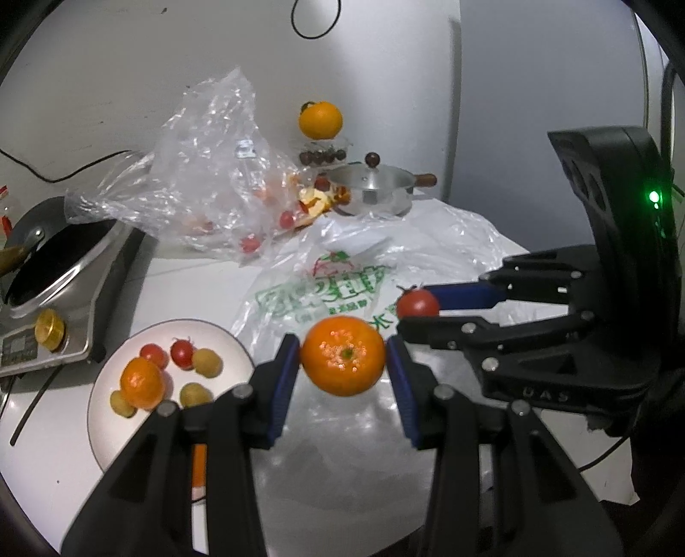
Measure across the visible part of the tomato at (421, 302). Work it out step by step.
Physical size ≈ 2.7 cm
Edges: (395, 305), (437, 301)
Size in the image = √((437 - 395)² + (305 - 301)²) = 42 px
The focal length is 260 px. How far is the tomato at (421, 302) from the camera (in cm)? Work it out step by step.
Distance = focal length × physical size / size in the image = 260 × 2.7 / 42 = 16.7 cm
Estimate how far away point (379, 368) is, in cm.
11.1
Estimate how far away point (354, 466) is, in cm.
14.9
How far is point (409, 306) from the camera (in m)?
0.16
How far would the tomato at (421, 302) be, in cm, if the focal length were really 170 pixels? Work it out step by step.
Distance = focal length × physical size / size in the image = 170 × 2.7 / 42 = 10.9 cm
